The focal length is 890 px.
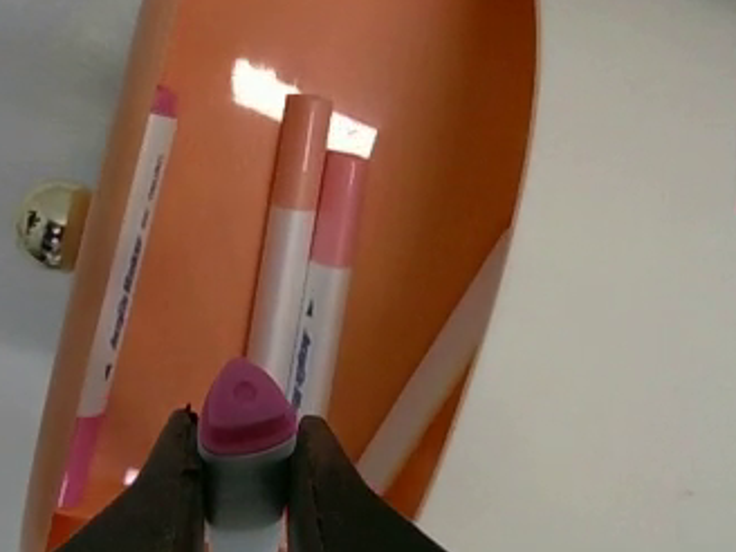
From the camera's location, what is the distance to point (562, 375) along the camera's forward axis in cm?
19.3

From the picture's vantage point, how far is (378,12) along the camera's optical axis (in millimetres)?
235

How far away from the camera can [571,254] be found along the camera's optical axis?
189mm

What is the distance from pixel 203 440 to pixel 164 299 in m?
0.12

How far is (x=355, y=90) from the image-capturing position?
0.24m

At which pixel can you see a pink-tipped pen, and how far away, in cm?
(245, 427), 12.4 cm

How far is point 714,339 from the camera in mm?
202

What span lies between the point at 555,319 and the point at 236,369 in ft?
0.27

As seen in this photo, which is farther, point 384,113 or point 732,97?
point 384,113

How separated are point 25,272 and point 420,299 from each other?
0.24 metres

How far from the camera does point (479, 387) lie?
0.19 meters

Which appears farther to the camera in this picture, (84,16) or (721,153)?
(84,16)

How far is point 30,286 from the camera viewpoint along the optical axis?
404 mm

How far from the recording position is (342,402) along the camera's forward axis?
250 millimetres

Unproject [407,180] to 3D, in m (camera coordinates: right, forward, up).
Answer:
(0.010, 0.244, 0.026)

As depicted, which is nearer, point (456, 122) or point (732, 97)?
point (732, 97)

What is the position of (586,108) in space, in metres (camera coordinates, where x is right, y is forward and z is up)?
(0.045, 0.193, 0.035)

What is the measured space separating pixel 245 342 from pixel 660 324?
11.0cm
